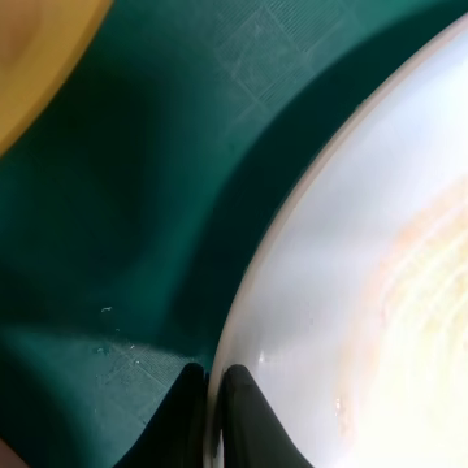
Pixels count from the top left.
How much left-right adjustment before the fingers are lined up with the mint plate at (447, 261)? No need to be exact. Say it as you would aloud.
right six centimetres

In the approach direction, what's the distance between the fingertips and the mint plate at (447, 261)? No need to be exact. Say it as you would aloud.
two centimetres

